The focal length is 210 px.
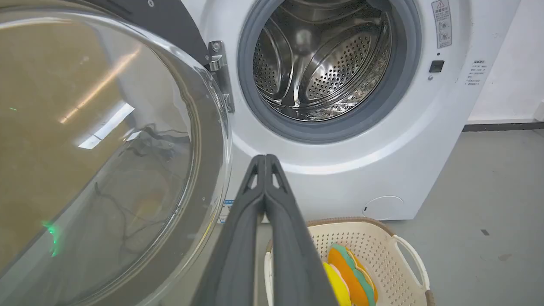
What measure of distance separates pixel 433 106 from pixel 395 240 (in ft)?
0.991

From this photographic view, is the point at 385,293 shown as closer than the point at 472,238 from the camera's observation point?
Yes

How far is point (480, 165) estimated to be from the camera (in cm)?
83.9

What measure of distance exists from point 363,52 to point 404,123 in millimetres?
315

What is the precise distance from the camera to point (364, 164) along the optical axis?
0.512 meters

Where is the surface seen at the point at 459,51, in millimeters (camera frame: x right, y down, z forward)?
(338, -183, 363)

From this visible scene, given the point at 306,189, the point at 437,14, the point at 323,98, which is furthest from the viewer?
the point at 323,98

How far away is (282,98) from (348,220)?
51.5cm

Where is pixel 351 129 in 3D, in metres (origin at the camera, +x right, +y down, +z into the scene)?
(0.177, -0.052, 0.476)

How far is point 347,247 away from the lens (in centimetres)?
56.5

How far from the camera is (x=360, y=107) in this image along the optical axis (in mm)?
471

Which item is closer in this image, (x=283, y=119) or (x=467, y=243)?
(x=283, y=119)

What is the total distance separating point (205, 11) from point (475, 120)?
1283 mm

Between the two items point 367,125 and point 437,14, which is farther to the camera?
point 367,125

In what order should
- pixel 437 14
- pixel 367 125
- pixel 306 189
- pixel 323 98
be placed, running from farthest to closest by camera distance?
pixel 323 98 → pixel 306 189 → pixel 367 125 → pixel 437 14

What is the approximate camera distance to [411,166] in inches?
20.12

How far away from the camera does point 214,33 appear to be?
363mm

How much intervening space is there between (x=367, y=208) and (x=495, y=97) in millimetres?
918

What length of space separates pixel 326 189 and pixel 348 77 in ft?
1.286

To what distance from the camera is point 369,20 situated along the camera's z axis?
604mm

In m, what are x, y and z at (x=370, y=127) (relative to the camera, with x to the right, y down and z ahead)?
(0.221, -0.057, 0.472)

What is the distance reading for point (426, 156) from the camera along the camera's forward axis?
19.38 inches

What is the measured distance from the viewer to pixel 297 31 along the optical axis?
2.271 ft
